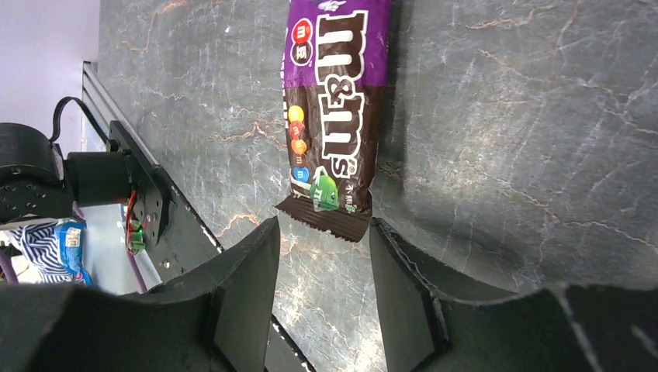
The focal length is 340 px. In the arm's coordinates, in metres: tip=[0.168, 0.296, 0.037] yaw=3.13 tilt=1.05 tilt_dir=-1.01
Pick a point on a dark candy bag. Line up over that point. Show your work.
Dark candy bag: at (337, 35)
Where the gripper would land: (331, 223)
Gap right in the picture ≈ 0.007 m
Gap up in the picture ≈ 0.080 m
Picture right, in the arm's axes = (cos(yaw), sin(yaw)) = (cos(3.13), sin(3.13)) = (-1.000, 0.012)
Picture up, in the arm's axes = (-sin(yaw), cos(yaw)) = (-0.012, -1.000)
Move = gap right · picture right + gap up · picture up = 0.007 · (-1.000, 0.012) + 0.080 · (-0.012, -1.000) = (-0.008, -0.080) m
Goal = tip + move = (0.168, 0.296) + (-0.008, -0.080) = (0.160, 0.216) m
Distance to move = √((-0.008)² + (-0.080)²) = 0.080 m
Lined up before moving (within 0.02 m)? 0.080 ≥ 0.02, so no
